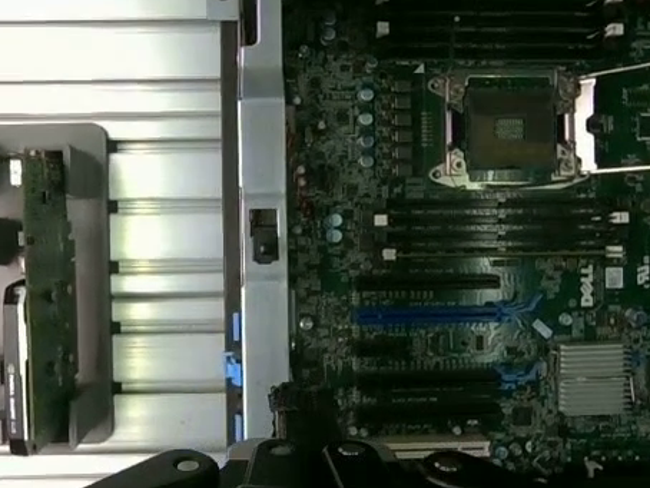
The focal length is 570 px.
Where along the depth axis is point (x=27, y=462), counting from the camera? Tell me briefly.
The estimated depth of point (x=27, y=462) from the camera is 0.355 m.
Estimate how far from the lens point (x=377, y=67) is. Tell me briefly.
Point (x=377, y=67) is at a depth of 0.355 m.
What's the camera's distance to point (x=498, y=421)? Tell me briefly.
In camera coordinates, point (x=498, y=421) has a depth of 0.367 m.
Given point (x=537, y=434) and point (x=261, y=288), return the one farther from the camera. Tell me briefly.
Ranking point (x=537, y=434) and point (x=261, y=288) by depth, the farther comes out as point (x=537, y=434).
